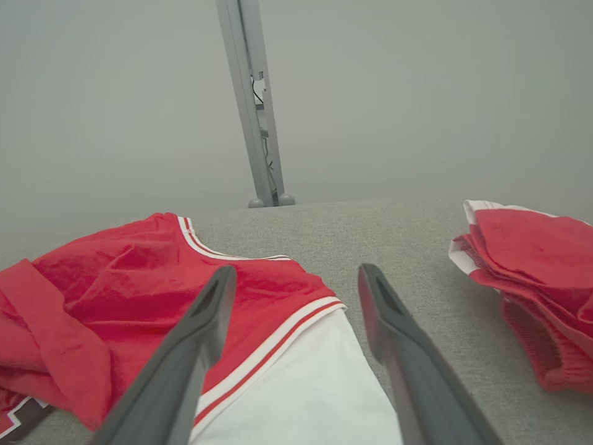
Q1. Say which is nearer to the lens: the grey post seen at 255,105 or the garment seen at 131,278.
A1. The garment

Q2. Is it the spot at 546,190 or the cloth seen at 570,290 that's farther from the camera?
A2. The spot at 546,190

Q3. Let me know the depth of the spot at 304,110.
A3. About 643mm

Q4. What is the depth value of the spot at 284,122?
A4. About 657mm

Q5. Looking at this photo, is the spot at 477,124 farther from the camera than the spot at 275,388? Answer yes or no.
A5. Yes

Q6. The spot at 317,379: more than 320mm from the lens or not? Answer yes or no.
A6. No

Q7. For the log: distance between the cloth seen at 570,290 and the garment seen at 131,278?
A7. About 280mm

